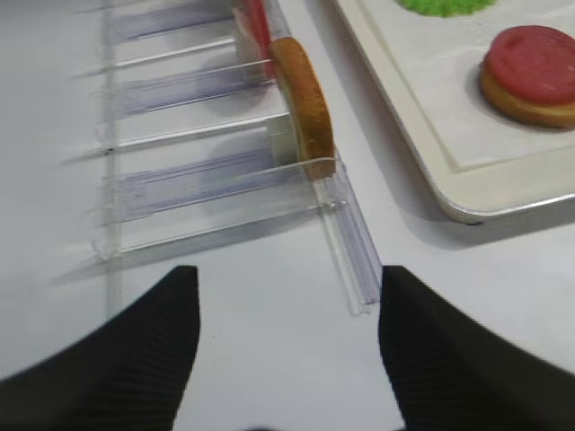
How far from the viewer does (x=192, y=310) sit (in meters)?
0.112

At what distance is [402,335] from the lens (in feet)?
0.329

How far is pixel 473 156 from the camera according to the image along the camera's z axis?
34.0 centimetres

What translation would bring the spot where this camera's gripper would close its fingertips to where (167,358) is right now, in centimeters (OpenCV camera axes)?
(-2.6, 0.6, -2.8)

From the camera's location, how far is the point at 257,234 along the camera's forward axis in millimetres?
318

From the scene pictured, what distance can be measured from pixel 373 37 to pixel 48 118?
0.313 meters

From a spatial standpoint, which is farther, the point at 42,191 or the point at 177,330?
the point at 42,191

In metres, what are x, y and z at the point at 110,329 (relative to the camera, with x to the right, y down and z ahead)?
(-0.033, 0.025, 0.083)

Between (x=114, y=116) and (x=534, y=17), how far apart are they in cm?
40.3

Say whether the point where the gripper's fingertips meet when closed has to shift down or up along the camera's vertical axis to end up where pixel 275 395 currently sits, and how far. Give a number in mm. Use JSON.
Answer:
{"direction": "down", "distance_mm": 89}

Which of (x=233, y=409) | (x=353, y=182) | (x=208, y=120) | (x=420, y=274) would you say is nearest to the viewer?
(x=233, y=409)

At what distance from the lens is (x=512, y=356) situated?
0.243ft

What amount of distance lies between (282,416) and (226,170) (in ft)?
0.603

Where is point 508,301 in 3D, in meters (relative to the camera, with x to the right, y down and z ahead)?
(0.138, 0.067, 0.278)

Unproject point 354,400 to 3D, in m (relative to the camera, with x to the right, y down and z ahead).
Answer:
(0.037, 0.118, 0.253)

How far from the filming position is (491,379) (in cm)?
6.6

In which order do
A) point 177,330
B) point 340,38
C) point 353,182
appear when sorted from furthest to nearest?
point 340,38
point 353,182
point 177,330

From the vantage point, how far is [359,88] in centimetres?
39.5

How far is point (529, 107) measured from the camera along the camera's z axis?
343 mm

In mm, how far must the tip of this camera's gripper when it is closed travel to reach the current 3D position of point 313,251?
187

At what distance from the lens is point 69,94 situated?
1.372 ft

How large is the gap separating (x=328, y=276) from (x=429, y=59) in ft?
0.758

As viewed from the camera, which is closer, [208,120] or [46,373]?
[46,373]

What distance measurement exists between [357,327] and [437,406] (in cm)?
20.1

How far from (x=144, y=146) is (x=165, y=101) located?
0.054 m

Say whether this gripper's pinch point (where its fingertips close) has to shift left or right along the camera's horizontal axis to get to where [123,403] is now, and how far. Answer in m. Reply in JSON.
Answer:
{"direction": "left", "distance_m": 0.027}

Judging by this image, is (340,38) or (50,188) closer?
(50,188)
